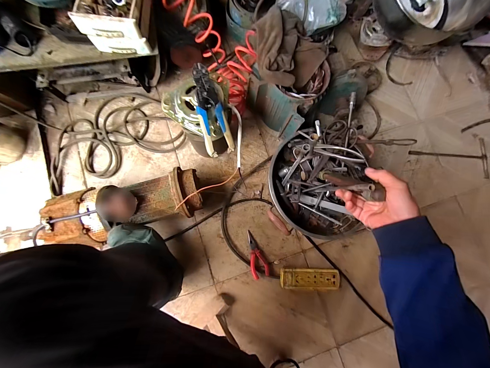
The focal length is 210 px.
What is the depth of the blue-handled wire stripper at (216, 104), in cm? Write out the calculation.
Opposite edges: (194, 65), (217, 156)
Real size parallel to the image plane ≈ 20.5 cm
Size in the image = √((217 − 194)² + (156 − 65)²) = 94 px
Distance from the camera = focal length × real size ÷ size in the image = 210 × 20.5 ÷ 94 = 45.8 cm
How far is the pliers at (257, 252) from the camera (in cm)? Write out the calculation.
Opposite edges: (247, 230), (257, 279)
Real size parallel to the image plane ≈ 16.0 cm
Size in the image = √((257 − 247)² + (279 − 230)²) = 50 px
Distance from the camera = focal length × real size ÷ size in the image = 210 × 16.0 ÷ 50 = 67.2 cm
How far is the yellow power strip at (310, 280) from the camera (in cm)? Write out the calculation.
Opposite edges: (279, 278), (340, 280)
Real size parallel to the image plane ≈ 19.2 cm
Size in the image = √((340 − 279)² + (280 − 278)²) = 61 px
Distance from the camera = focal length × real size ÷ size in the image = 210 × 19.2 ÷ 61 = 66.1 cm
